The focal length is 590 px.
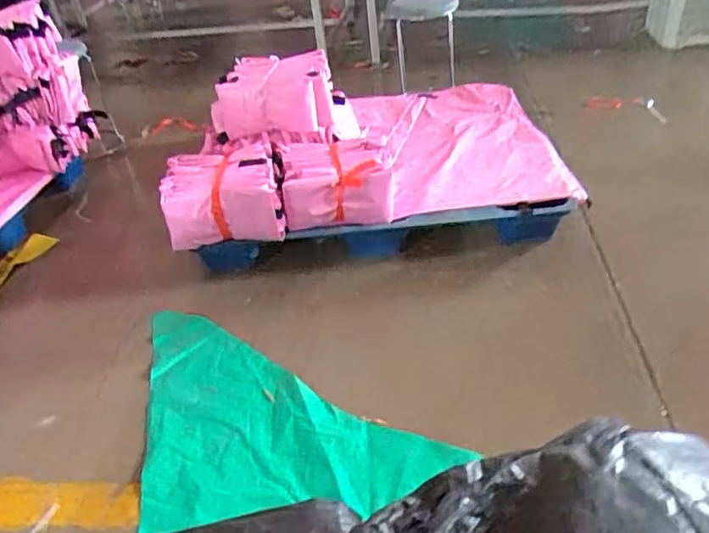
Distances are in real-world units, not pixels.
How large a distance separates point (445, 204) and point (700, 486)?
1.240 metres

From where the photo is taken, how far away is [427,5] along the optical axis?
2493 mm

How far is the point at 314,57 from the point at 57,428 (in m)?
1.358

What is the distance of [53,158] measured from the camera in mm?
2245

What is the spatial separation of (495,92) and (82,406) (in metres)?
1.777

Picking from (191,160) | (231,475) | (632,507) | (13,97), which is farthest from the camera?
(13,97)

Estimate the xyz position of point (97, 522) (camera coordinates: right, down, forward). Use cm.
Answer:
(-52.2, 52.0, 120.5)

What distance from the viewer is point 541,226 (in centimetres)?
172.9

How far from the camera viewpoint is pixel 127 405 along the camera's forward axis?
149.5 centimetres

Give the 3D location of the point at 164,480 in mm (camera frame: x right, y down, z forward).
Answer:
(-416, 467, 1293)

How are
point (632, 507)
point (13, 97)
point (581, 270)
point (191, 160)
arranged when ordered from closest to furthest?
point (632, 507)
point (581, 270)
point (191, 160)
point (13, 97)

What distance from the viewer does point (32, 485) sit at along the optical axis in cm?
134.3

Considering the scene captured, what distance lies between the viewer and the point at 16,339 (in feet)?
5.909

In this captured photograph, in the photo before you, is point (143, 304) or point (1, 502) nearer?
point (1, 502)

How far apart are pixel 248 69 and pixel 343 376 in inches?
44.02

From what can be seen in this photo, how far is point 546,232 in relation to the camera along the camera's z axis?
1.731 metres

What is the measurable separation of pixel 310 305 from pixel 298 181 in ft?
1.252

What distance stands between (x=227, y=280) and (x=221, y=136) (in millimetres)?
462

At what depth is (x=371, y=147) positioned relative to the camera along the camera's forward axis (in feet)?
5.750

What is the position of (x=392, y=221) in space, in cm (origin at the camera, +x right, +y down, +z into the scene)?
(11.2, -13.5, 176.1)

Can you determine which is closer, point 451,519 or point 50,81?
point 451,519

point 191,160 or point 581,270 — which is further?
point 191,160

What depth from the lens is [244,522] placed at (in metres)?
0.615
